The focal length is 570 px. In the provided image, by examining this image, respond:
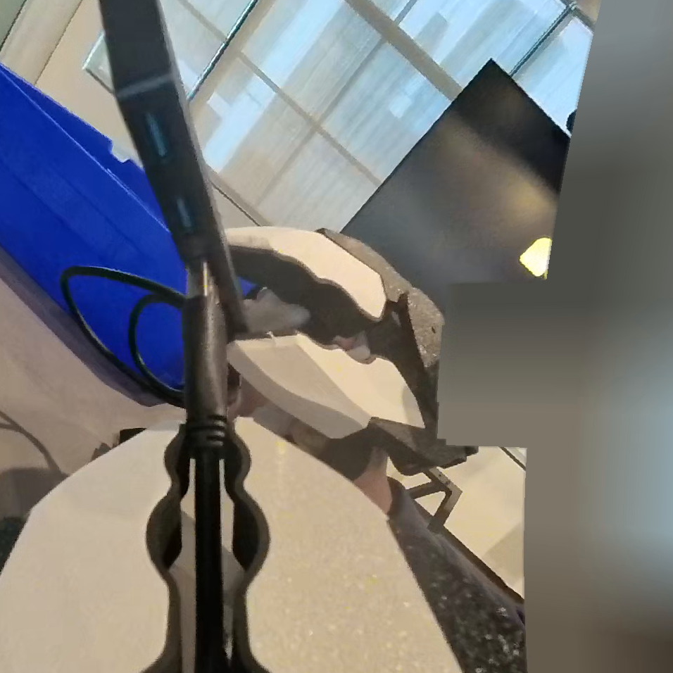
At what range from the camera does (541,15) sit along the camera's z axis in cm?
425.4

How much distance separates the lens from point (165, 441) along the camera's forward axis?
109 mm

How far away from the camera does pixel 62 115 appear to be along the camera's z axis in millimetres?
550

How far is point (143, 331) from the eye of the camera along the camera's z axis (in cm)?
41.0

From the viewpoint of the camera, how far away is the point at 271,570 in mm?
79

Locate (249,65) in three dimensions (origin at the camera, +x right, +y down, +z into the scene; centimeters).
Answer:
(-64.7, -172.6, 421.2)

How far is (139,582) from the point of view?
0.238 feet

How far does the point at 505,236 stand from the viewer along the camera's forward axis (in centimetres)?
292.0

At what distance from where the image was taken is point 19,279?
411 mm

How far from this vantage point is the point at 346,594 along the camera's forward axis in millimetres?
78
